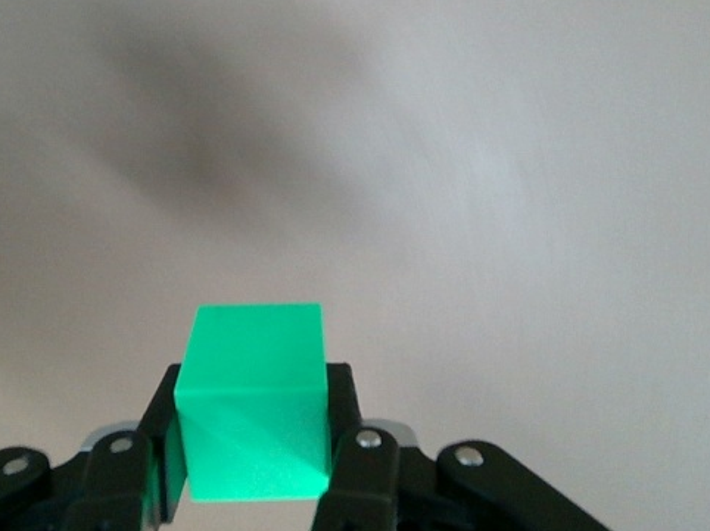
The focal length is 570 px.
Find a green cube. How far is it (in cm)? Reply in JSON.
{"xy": [252, 390], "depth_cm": 12.5}
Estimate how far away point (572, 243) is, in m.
0.292
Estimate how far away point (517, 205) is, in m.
0.290
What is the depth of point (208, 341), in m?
0.145
